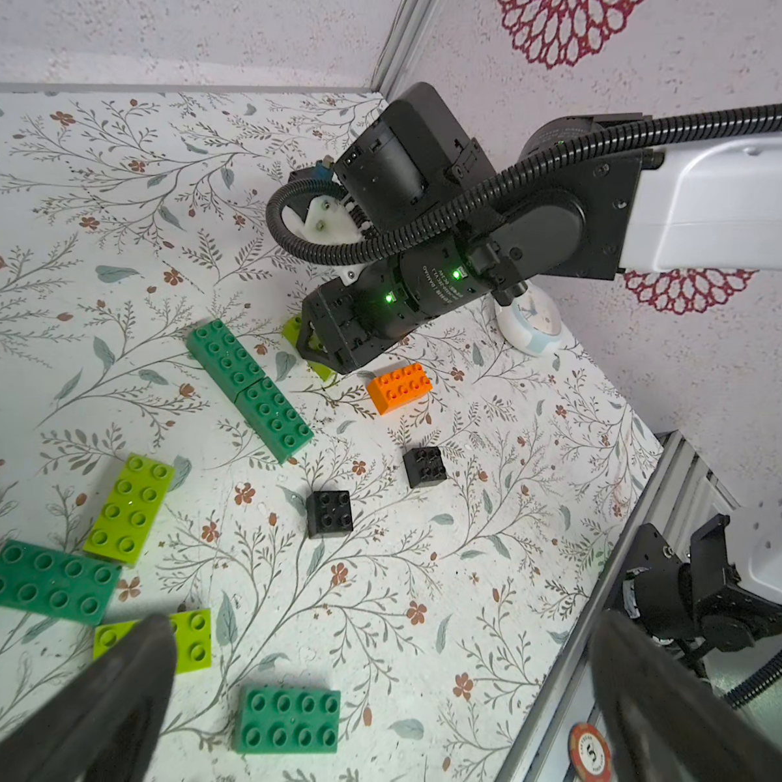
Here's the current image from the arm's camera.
Query: How much more must the gripper move forward for its fingers to be level with the lime green brick located at x=127, y=517? Reply in plain English.
Result: Around 0.160 m forward.
Query: How far is the base green brick located at x=287, y=721 from the end effector fingertips? Reply in plain English.
Result: roughly 0.246 m
Query: How far left or right should I steer the arm to line up with the lime green brick located at x=127, y=517? Reply in plain English.
Result: My estimate is 0.173 m to the left.
